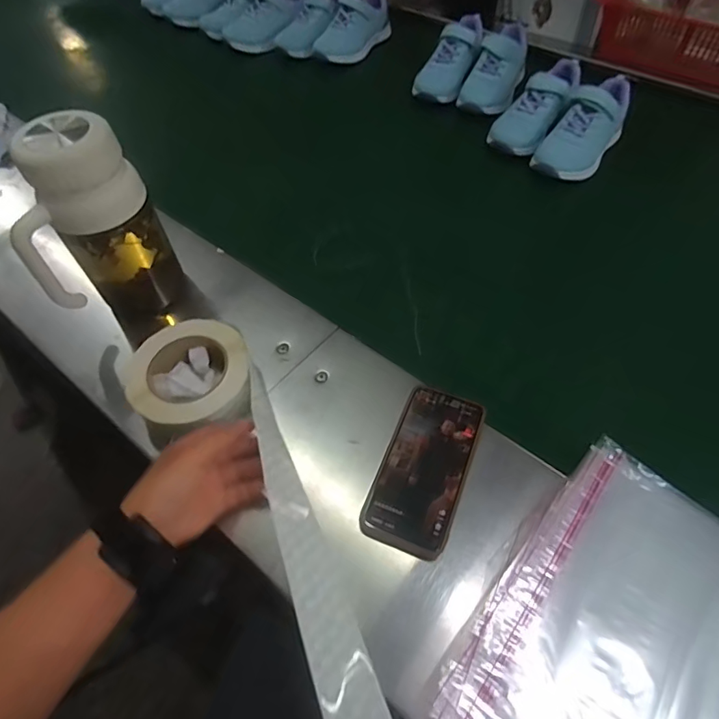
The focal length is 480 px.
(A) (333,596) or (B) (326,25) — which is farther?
(B) (326,25)

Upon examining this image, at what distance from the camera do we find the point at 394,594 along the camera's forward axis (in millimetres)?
391

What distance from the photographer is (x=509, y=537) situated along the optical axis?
0.41 metres

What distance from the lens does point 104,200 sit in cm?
45.0

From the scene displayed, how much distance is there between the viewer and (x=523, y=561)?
0.39 metres

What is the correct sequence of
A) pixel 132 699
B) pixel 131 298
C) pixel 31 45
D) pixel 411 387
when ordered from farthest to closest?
pixel 31 45 → pixel 132 699 → pixel 131 298 → pixel 411 387

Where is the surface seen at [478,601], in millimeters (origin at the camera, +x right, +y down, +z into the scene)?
(94, 191, 379)

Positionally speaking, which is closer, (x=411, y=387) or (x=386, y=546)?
(x=386, y=546)

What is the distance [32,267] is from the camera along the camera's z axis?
1.538 ft

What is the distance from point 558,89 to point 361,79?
0.39 meters

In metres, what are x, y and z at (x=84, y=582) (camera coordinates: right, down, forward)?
(-0.187, 0.151, 0.325)

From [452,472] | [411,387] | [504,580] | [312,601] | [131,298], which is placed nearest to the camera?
[312,601]

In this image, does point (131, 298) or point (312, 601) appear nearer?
point (312, 601)

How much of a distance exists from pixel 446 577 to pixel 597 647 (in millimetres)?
120

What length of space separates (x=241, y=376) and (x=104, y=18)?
55.66 inches

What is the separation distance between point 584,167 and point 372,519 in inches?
24.12

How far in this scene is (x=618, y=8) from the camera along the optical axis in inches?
33.93

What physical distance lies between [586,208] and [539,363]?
285mm

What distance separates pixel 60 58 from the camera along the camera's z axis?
4.454ft

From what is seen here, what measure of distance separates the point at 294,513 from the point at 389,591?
101 mm

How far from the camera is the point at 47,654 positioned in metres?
0.31

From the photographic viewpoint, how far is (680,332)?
70.6cm

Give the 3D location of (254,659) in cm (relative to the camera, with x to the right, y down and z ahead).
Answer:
(-9.6, 27.5, 43.8)
